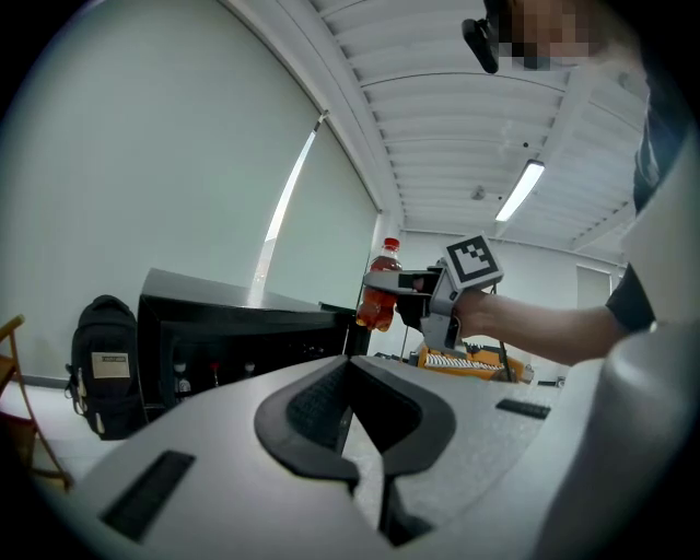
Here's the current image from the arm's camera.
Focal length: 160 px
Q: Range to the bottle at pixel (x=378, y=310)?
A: About 24 centimeters
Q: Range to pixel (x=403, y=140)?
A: About 154 centimeters
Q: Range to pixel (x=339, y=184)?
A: About 156 centimeters
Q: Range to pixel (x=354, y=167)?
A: About 177 centimeters
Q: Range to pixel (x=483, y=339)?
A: About 261 centimeters
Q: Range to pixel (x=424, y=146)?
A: About 157 centimeters
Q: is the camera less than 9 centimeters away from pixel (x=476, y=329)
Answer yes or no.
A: No
